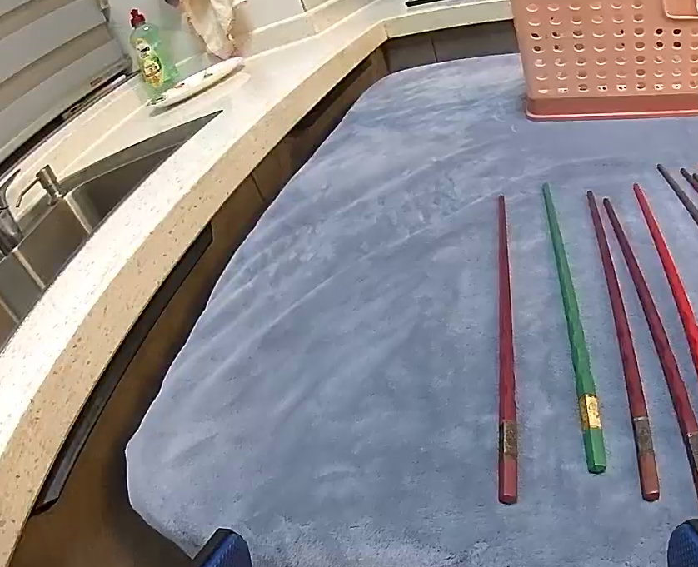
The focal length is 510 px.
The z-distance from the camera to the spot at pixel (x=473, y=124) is 49.1 centimetres.
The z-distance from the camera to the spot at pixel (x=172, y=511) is 26.5 centimetres.
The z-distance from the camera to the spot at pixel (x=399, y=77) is 70.8 centimetres.
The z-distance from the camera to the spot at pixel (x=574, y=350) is 24.2 centimetres.
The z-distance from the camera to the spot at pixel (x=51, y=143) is 89.1 centimetres.
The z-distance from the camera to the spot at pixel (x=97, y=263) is 40.6 centimetres.
